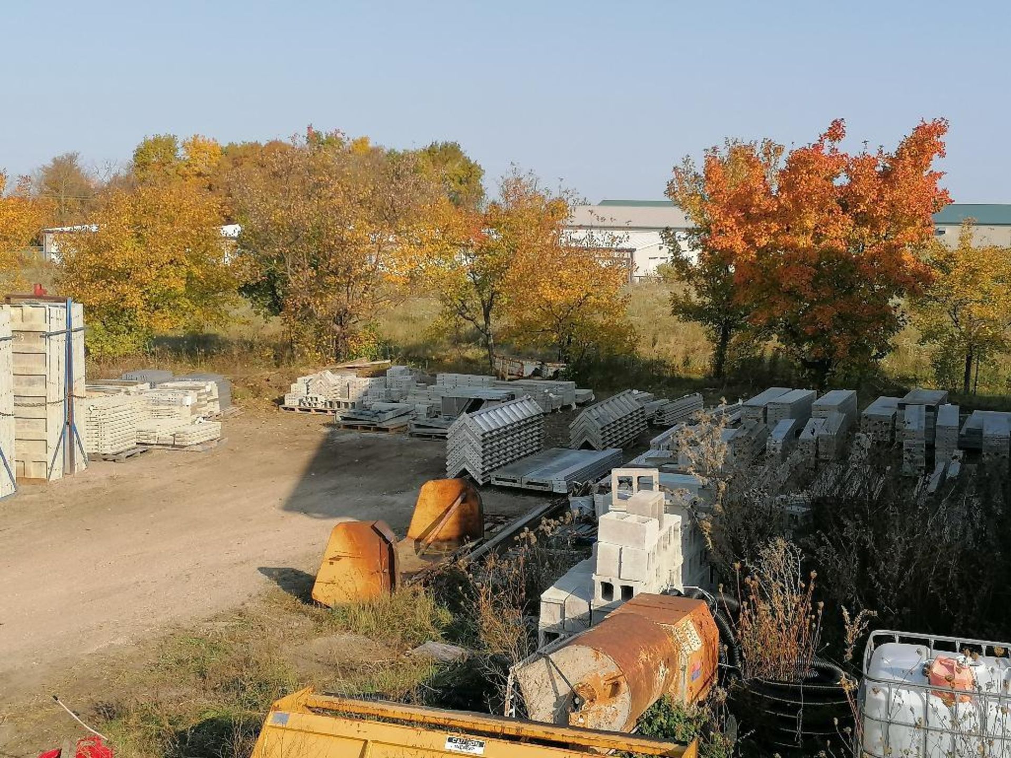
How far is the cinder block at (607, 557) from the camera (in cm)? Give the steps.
Edges: (607, 543), (607, 576)
Physical size ≈ 27.7 cm
Size in pixels = 576 - 543 = 33 px
Focal length ≈ 1010 px
Depth = focal length · physical size / size in pixels = 1010 · 27.7 / 33 = 847.8 cm
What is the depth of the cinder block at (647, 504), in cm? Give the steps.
Edges: (626, 506), (664, 506)
Physical size ≈ 33.3 cm
Size in pixels = 664 - 626 = 38 px
Depth = focal length · physical size / size in pixels = 1010 · 33.3 / 38 = 885.1 cm
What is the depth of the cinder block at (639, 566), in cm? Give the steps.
Edges: (619, 569), (654, 570)
Physical size ≈ 28.4 cm
Size in pixels = √((654 - 619)² + (570 - 569)²) = 35 px
Depth = focal length · physical size / size in pixels = 1010 · 28.4 / 35 = 819.5 cm
